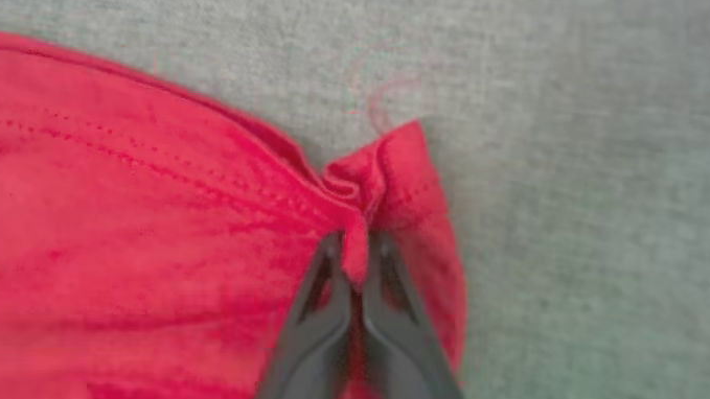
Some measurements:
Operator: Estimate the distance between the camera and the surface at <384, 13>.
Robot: 4.2 inches.
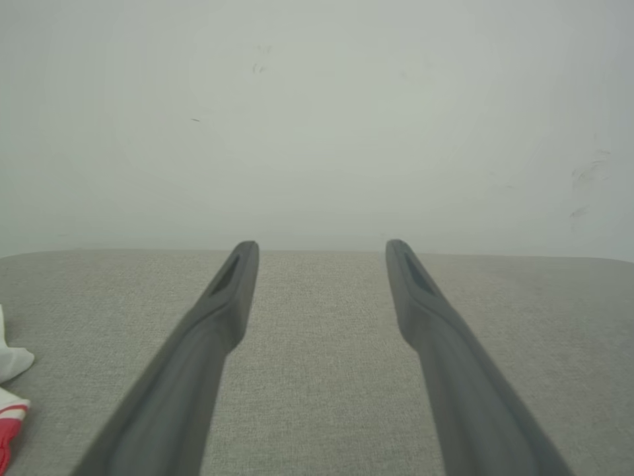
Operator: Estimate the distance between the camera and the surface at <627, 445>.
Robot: 9.0 inches.
